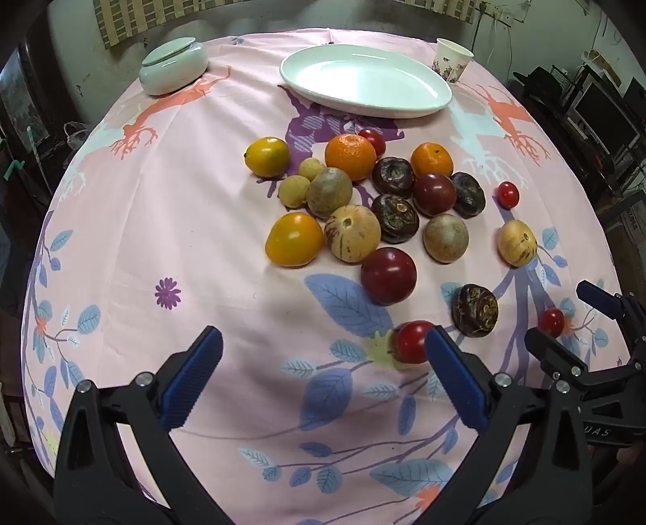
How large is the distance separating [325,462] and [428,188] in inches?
8.96

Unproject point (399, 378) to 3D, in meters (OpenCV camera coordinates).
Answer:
(0.053, 0.083, 0.150)

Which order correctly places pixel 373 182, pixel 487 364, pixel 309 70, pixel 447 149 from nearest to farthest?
pixel 487 364 < pixel 373 182 < pixel 447 149 < pixel 309 70

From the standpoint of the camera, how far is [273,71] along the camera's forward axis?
326 mm

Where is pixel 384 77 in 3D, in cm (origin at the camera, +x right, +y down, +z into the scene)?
(10.3, -29.7, 32.3)

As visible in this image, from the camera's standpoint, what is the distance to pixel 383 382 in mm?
147

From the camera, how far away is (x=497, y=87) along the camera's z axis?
1.153 feet

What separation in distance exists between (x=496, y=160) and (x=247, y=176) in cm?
31.2

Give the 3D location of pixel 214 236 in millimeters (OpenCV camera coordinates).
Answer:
(-93, -18, 199)

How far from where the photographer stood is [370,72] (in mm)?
328

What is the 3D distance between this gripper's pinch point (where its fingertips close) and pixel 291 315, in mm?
51

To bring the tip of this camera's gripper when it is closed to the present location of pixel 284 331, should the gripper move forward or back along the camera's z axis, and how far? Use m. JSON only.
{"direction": "forward", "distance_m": 0.040}

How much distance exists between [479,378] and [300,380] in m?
0.12

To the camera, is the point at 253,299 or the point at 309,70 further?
the point at 309,70

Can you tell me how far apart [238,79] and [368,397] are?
1.480ft

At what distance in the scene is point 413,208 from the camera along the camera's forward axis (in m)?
0.22

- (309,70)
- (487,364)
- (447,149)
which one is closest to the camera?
(487,364)

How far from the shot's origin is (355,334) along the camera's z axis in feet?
0.56

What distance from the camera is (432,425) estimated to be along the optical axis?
13.5cm

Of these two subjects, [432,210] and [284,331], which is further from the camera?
[432,210]

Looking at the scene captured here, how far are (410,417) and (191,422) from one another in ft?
0.52

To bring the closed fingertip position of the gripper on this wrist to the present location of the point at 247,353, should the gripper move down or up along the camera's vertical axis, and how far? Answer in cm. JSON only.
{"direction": "down", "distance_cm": 3.4}

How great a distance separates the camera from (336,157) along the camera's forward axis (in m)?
0.20

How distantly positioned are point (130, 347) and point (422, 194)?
0.930 feet

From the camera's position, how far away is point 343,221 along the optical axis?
0.576ft

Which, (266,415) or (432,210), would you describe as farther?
(432,210)

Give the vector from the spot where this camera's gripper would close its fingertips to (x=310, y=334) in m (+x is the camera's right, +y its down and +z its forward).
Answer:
(-0.008, 0.020, 0.040)
